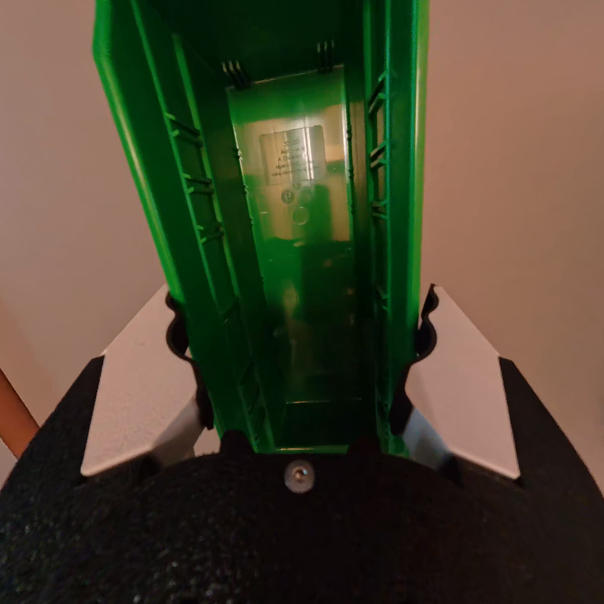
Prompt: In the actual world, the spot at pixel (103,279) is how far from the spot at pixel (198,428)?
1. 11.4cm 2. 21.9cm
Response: 2.

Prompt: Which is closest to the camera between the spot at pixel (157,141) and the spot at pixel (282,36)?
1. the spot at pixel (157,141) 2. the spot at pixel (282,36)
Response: 1.

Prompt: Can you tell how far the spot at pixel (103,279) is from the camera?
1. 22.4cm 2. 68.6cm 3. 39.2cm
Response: 1.

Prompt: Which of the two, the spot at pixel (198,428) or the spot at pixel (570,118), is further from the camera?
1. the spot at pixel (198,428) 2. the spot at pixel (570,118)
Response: 2.

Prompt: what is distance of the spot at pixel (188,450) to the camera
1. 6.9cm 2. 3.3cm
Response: 1.

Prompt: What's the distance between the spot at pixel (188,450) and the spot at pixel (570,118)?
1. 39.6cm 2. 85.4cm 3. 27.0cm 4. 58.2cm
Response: 3.

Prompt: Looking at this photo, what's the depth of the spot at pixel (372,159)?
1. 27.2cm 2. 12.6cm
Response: 2.

